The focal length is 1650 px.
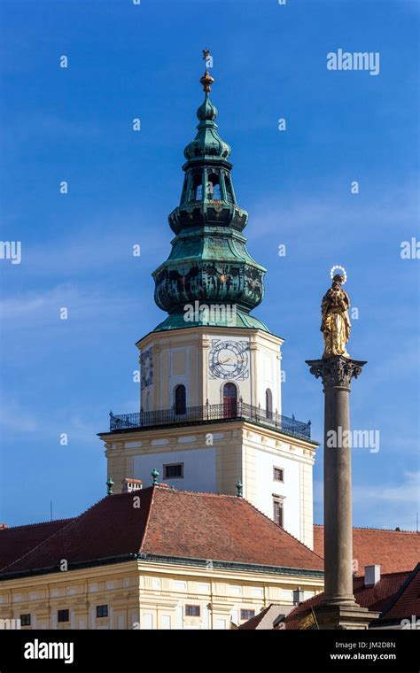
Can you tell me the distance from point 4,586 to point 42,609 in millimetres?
2558

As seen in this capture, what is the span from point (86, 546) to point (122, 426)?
36.1 feet

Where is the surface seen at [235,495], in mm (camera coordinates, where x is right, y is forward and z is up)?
(1051, 68750, -6619)

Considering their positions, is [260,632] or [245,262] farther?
[245,262]

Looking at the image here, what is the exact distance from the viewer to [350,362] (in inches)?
1655

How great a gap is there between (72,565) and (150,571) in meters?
3.91

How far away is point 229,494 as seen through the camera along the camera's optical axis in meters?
69.0

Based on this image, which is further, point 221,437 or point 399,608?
point 221,437

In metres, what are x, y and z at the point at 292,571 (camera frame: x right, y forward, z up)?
(3.19, 63.59, -9.06)

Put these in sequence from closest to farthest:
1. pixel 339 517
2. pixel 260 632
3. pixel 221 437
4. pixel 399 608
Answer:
1. pixel 260 632
2. pixel 339 517
3. pixel 399 608
4. pixel 221 437

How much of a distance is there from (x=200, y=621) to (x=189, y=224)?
73.9 ft

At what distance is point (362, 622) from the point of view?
39.8 meters

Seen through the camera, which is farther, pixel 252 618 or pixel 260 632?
pixel 252 618

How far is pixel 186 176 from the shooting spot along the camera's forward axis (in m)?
77.8

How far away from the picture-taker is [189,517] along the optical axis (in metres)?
63.8

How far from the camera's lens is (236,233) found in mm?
76562

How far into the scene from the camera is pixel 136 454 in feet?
235

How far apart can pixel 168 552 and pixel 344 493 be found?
20362mm

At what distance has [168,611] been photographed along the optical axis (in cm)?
5941

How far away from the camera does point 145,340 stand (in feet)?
244

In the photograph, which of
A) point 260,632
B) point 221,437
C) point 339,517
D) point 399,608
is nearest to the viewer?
point 260,632

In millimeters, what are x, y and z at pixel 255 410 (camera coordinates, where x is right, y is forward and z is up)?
(1975, 71500, -3202)

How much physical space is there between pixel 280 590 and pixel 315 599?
2896 mm
